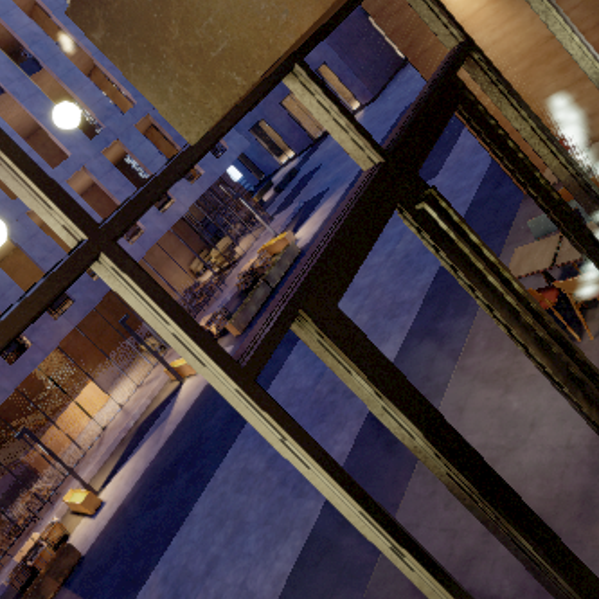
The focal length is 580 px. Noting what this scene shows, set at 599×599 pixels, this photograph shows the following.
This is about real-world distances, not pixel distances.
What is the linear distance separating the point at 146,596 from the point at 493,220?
31.5 feet

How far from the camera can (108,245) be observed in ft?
8.79

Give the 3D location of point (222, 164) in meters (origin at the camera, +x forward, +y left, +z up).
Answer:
(24.43, 3.47, 6.01)

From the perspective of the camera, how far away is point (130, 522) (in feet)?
45.0

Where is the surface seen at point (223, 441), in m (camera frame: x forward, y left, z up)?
(13.33, 1.79, -3.09)

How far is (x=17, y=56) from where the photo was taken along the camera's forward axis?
27.9m

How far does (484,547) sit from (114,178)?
745 inches

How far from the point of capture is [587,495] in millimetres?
5775

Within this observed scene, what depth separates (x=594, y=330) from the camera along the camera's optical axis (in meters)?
7.18

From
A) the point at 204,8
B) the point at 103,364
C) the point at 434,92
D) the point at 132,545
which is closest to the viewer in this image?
the point at 204,8

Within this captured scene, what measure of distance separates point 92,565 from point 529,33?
13.8 m

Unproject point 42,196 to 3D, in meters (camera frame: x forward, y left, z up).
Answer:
(2.54, 1.22, 0.49)

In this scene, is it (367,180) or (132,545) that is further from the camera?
(132,545)

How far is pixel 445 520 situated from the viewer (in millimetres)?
6699

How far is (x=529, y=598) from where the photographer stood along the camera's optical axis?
17.9ft

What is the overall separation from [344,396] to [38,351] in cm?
1182

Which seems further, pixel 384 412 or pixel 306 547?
pixel 306 547

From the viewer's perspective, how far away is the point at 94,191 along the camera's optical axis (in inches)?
1142

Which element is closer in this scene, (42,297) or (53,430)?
(42,297)

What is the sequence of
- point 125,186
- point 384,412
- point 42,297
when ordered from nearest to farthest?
1. point 42,297
2. point 384,412
3. point 125,186

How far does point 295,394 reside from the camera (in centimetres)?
1248

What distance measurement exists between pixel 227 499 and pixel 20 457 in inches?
593

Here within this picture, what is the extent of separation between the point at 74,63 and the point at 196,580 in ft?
71.5
